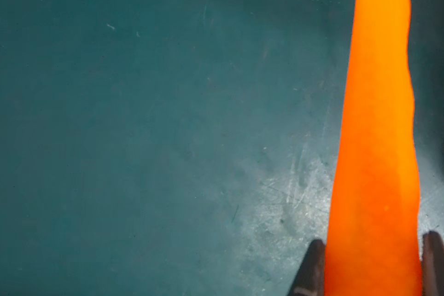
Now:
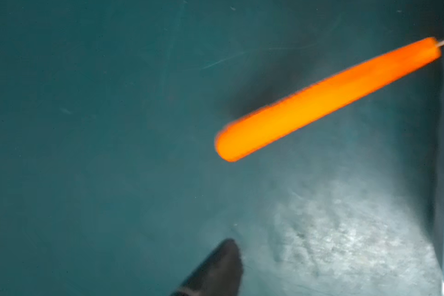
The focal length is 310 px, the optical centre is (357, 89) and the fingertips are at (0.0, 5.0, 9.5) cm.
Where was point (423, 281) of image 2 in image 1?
[433, 213]
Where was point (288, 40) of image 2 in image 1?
out of view
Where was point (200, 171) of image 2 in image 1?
[235, 97]
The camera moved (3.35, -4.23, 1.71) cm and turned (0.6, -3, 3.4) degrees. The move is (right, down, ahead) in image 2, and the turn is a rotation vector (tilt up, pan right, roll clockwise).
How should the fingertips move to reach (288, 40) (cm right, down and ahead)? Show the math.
Match in image 1: out of view, so can't triangulate
Depth by eye ≈ 22.0 cm
Right of the camera ≈ -4.9 cm
Down from the camera ≈ -3.3 cm
From the fingertips = (right, down, depth) − fingertips = (-4.9, -3.3, 22.0) − (0.0, 5.0, 9.5) = (-4.9, -8.3, 12.5) cm
Is that point where the fingertips would close? no
